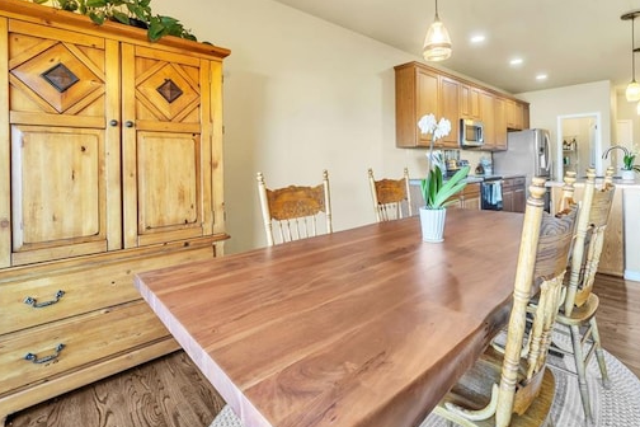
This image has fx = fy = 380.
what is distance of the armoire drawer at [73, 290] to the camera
1.75 m
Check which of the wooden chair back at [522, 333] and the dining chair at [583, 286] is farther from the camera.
the dining chair
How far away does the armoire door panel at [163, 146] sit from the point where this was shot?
1.99 m
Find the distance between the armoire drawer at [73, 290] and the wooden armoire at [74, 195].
0.43 m
